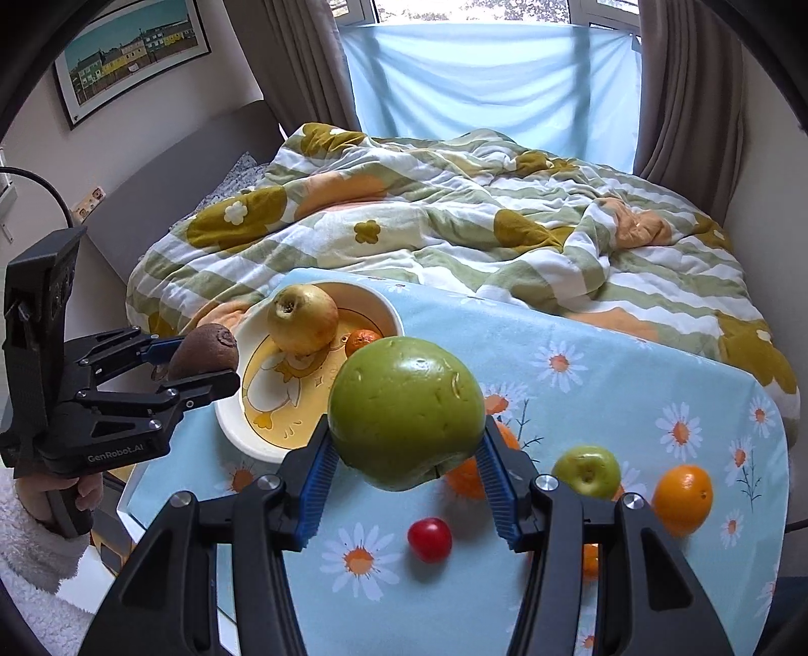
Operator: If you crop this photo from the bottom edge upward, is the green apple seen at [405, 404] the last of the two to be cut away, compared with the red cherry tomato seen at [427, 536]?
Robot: Yes
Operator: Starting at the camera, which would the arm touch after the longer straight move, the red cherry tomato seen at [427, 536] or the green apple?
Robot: The red cherry tomato
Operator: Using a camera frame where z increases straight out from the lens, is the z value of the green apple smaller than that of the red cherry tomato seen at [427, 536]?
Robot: Yes
